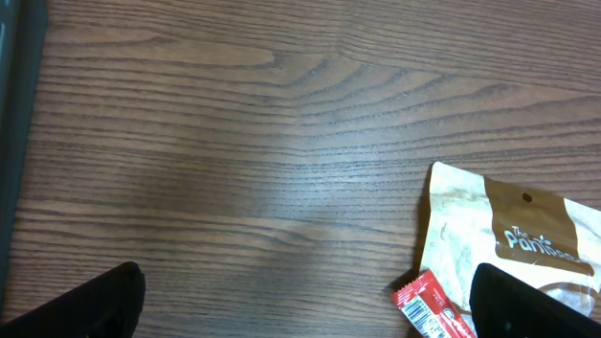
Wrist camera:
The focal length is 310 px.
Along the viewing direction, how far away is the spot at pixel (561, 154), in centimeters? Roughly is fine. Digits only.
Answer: 25
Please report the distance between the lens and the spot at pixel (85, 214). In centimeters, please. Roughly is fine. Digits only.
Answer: 21
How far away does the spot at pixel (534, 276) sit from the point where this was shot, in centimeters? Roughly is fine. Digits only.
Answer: 20
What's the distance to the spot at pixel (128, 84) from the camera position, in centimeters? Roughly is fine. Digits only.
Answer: 22
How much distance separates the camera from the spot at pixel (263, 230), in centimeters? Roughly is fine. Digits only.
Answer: 22
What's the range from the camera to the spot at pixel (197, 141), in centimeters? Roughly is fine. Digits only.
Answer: 22
